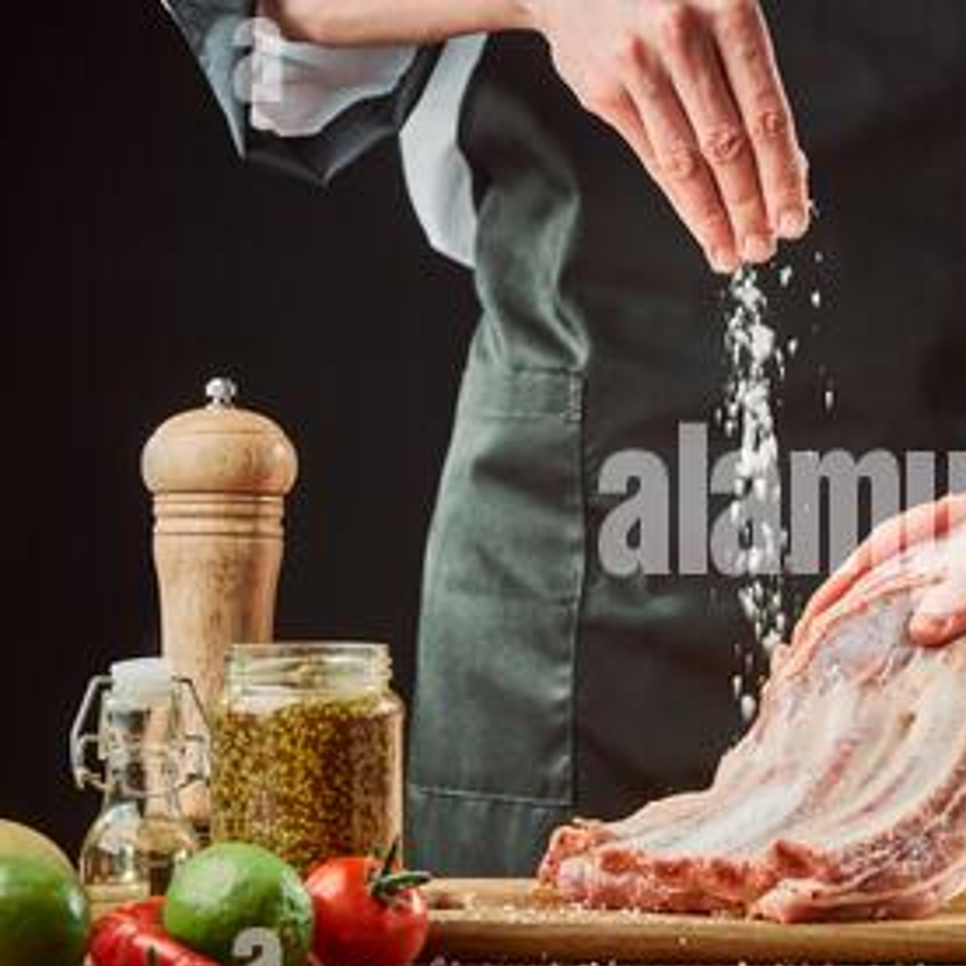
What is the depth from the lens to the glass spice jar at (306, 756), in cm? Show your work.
Edge pixels: (303, 640), (303, 873)
Physical span across the line of sight: about 19.2 cm
Span in the image = 873 - 640 = 233 px
Focal length: about 2700 px
Distance from the camera = focal length * physical span / span in the image = 2700 * 19.2 / 233 = 222.5 cm
